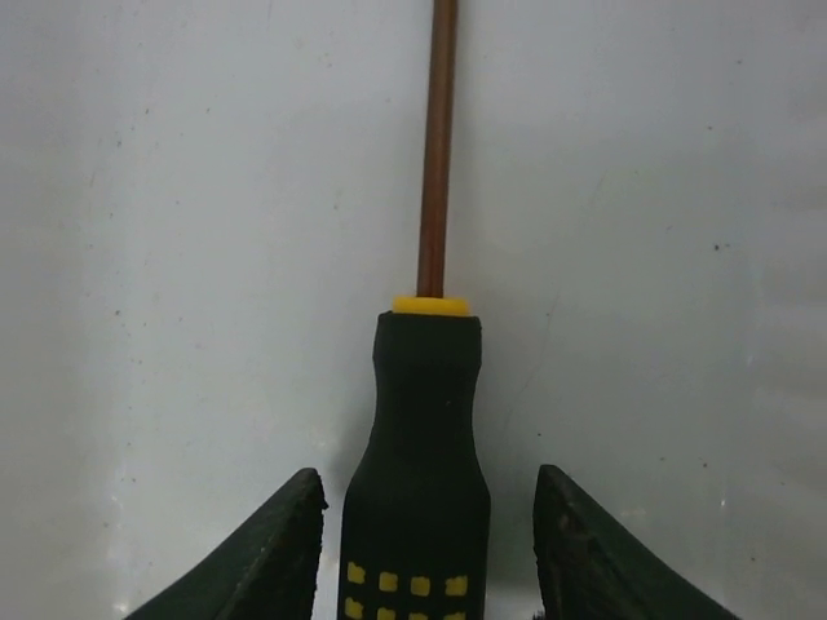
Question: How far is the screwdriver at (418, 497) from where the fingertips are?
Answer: 16 mm

